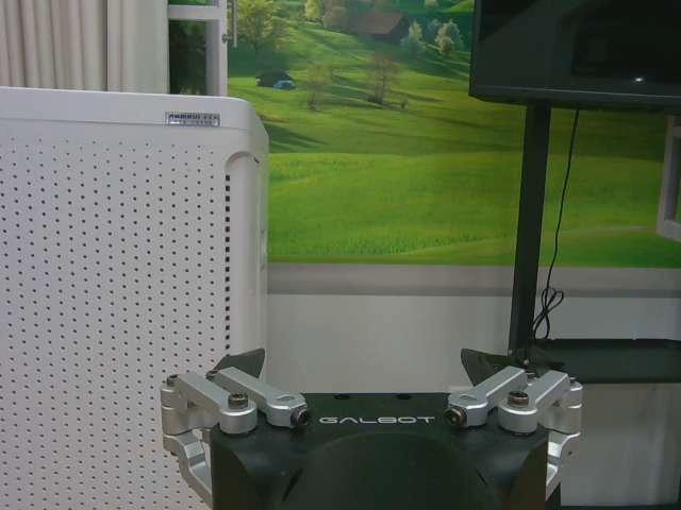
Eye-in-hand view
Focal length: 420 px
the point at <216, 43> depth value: 1.036 m
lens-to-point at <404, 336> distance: 1.149 m
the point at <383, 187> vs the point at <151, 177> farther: The point at <383, 187>
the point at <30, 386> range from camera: 0.578 m
